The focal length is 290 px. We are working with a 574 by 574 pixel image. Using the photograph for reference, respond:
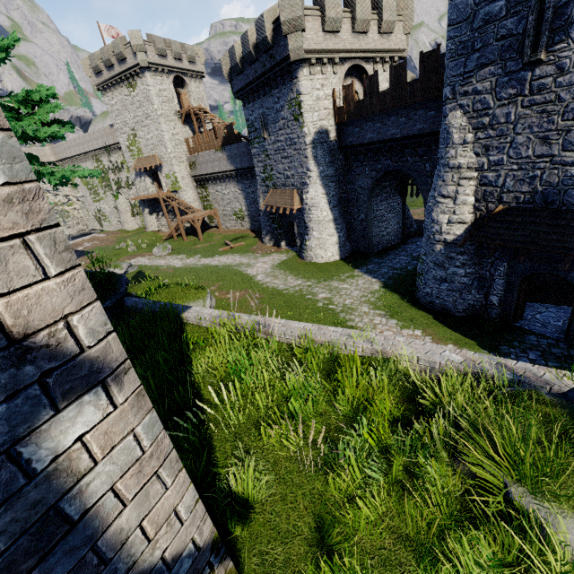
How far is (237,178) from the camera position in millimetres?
35000

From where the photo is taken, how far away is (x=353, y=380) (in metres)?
4.61

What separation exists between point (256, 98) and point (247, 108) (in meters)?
1.96

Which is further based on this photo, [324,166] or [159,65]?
[159,65]

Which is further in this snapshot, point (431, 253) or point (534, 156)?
point (431, 253)

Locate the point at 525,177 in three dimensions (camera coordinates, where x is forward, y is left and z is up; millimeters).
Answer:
(10891, -9036, 4169)

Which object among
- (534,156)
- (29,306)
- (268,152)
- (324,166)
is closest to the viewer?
(29,306)

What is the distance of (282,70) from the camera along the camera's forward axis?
66.1 feet

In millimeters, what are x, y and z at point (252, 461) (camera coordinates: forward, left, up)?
(3596, 433, -2186)

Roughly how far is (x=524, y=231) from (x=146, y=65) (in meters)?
41.6

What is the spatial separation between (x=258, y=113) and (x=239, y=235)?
48.5 feet

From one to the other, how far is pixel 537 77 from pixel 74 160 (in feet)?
215

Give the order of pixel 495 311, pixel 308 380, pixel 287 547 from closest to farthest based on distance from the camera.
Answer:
pixel 287 547 < pixel 308 380 < pixel 495 311

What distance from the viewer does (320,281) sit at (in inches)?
818

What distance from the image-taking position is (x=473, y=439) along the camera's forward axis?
11.5 ft

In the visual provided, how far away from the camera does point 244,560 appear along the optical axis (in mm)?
2945

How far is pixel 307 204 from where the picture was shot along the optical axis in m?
22.8

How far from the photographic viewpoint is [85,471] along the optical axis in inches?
55.2

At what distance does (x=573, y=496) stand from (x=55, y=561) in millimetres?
3655

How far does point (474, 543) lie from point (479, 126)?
13907 mm

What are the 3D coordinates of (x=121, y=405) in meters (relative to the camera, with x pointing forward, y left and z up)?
(1.54, 0.89, -0.64)

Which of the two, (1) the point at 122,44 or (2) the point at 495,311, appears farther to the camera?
(1) the point at 122,44

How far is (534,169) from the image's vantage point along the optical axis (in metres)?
10.6
